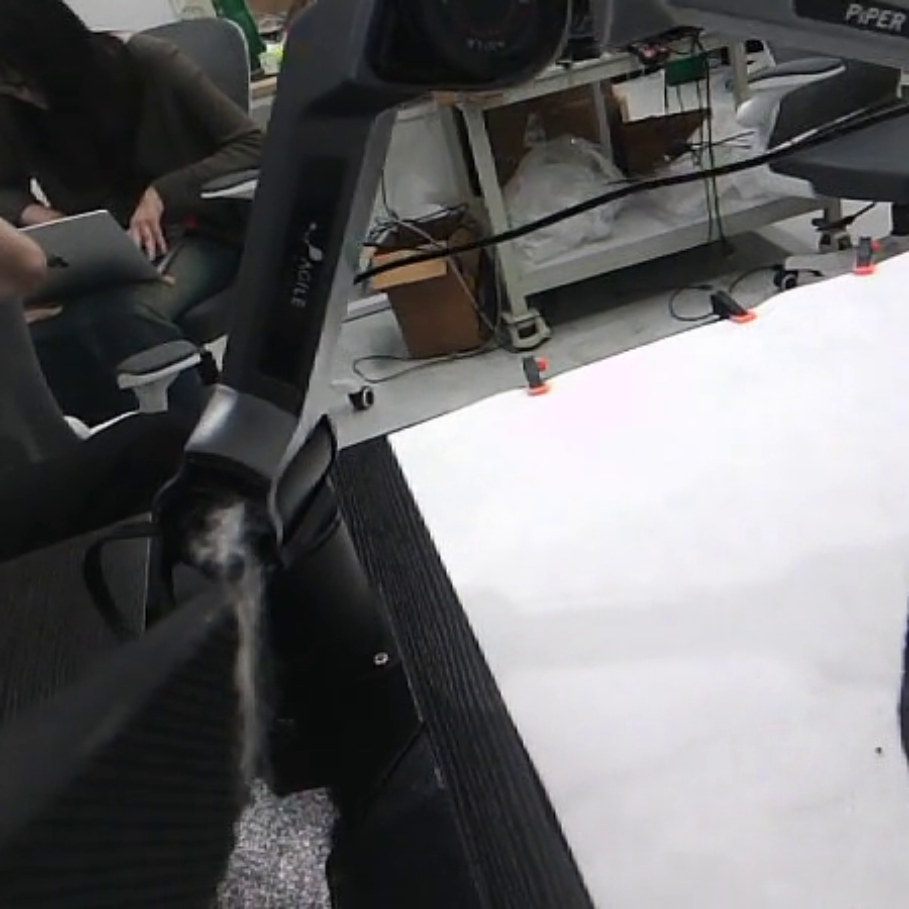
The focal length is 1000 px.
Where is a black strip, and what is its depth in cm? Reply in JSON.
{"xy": [530, 873], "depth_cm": 43.9}
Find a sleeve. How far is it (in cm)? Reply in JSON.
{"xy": [237, 136], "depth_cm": 227.4}
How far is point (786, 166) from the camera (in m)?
2.684
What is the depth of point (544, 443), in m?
0.790
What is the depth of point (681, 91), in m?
3.411
